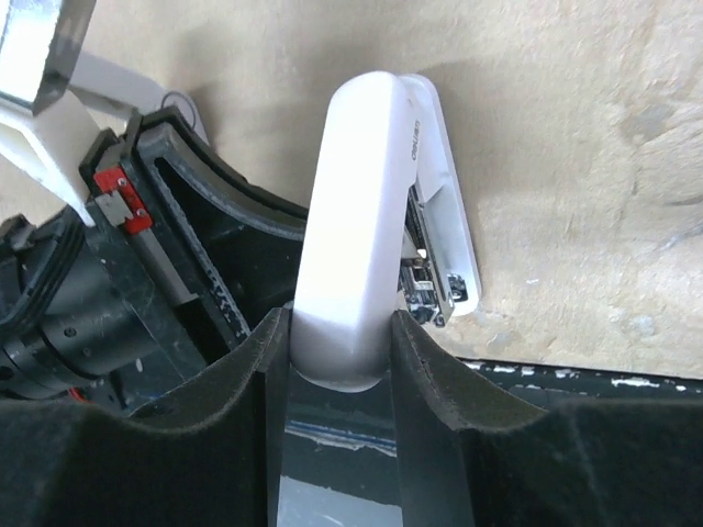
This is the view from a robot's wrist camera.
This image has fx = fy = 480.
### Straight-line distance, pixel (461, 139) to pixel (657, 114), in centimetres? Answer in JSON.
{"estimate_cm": 6.7}

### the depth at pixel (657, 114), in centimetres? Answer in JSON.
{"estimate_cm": 16.1}

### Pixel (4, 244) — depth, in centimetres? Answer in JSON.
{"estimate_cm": 15.7}

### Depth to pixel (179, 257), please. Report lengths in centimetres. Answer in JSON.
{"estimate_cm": 14.8}

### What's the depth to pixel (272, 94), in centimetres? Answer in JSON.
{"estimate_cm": 22.2}

